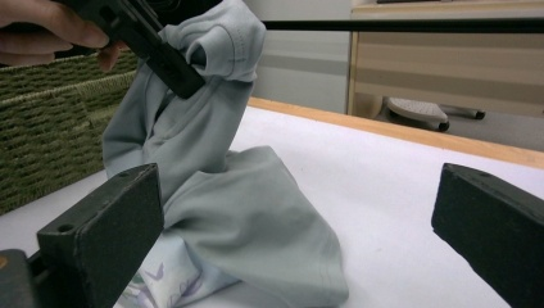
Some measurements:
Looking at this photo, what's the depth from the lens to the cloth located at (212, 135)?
Around 0.221 metres
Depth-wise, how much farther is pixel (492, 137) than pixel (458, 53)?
Around 0.404 metres
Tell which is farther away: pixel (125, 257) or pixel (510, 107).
Pixel (510, 107)
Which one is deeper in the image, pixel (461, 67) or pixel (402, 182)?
Pixel (461, 67)
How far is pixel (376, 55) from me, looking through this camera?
Around 1.375 metres
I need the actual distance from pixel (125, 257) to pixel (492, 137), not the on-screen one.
Around 1.980 metres
